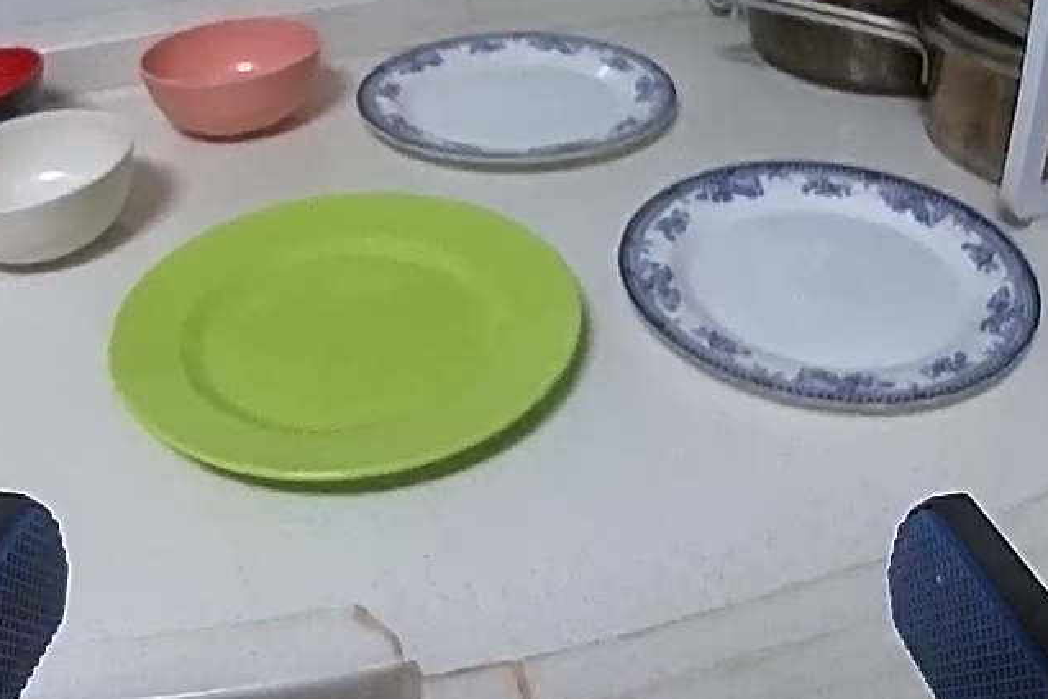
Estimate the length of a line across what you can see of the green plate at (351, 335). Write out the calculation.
True size ≈ 21.9 cm
Edges: (106, 354), (585, 331)
Size in pixels = √((585 − 106)² + (354 − 331)²) = 480 px
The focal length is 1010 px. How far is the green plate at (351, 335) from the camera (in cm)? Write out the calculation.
Distance = focal length × true size ÷ size in pixels = 1010 × 21.9 ÷ 480 = 46.1 cm
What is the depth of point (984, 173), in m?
0.586
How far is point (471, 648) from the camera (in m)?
0.319
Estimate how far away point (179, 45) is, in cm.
71.9
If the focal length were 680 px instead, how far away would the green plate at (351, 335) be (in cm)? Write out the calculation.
Distance = focal length × true size ÷ size in pixels = 680 × 21.9 ÷ 480 = 31.0 cm
